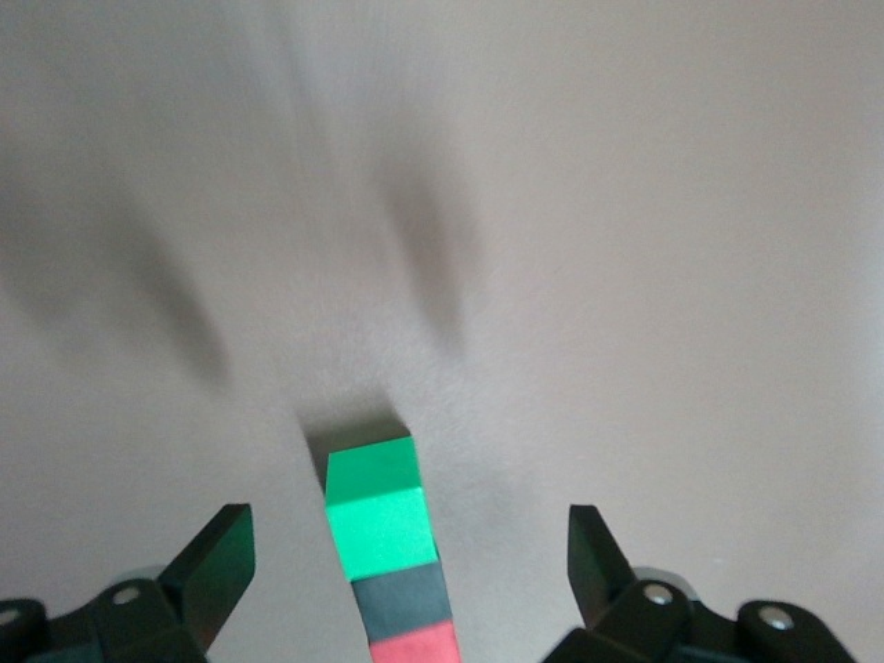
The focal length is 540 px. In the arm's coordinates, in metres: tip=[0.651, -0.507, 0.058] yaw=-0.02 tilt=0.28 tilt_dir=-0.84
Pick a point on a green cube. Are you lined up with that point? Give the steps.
Green cube: pixel (376, 503)
Where the gripper would land: (404, 502)
Error right in the picture ≈ -0.010 m
Error up in the picture ≈ 0.001 m
Picture right, in the arm's axes = (cos(yaw), sin(yaw)) = (cos(-0.02), sin(-0.02)) = (1.000, -0.020)
Picture up, in the arm's axes = (-sin(yaw), cos(yaw)) = (0.020, 1.000)
Move = error right × picture right + error up × picture up = -0.010 × (1.000, -0.020) + 0.001 × (0.020, 1.000) = (-0.010, 0.001) m
Target = tip + move = (0.651, -0.507) + (-0.010, 0.001) = (0.641, -0.506) m
Length of the move = √((-0.010)² + 0.001²) = 0.010 m
Lined up (within 0.02 m)? 0.010 < 0.02, so yes
